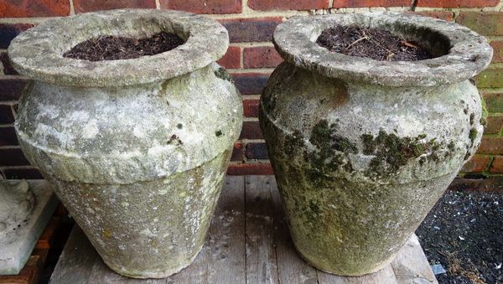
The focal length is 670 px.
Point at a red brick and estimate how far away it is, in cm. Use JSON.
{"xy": [251, 28], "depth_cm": 183.6}
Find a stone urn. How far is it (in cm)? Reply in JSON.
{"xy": [132, 132], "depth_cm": 133.3}
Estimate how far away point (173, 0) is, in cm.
179.8
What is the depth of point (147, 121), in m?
1.34
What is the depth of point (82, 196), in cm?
142.3
